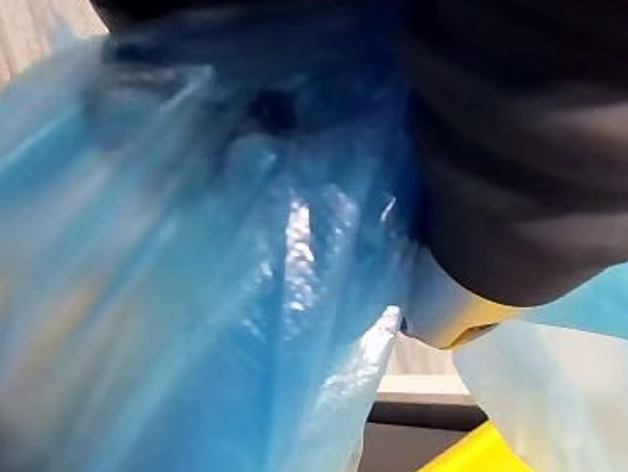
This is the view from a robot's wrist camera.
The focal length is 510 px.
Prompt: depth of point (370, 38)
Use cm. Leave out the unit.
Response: 7.8

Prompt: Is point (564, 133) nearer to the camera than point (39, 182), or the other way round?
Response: point (564, 133)

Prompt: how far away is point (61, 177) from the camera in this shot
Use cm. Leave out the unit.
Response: 9.9

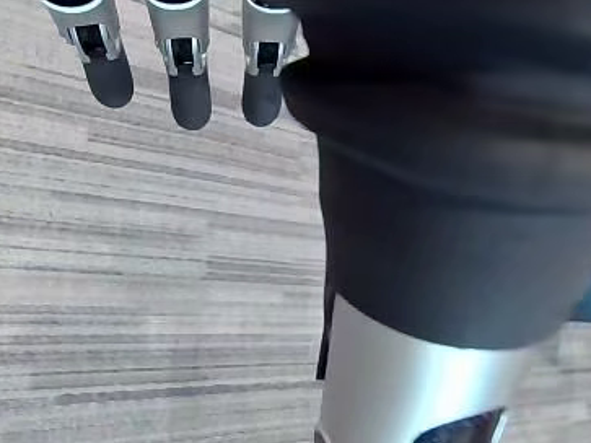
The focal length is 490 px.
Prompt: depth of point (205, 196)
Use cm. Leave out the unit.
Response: 67.9

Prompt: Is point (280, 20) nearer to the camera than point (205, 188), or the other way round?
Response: point (280, 20)

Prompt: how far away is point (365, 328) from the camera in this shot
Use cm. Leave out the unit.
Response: 8.0

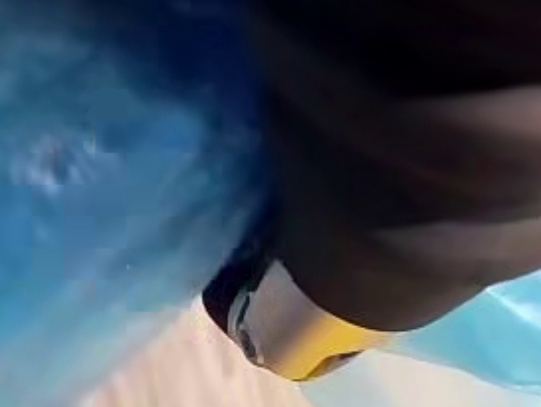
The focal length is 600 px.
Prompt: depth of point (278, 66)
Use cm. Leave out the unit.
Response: 7.0

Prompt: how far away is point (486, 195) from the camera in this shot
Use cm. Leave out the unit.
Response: 6.7

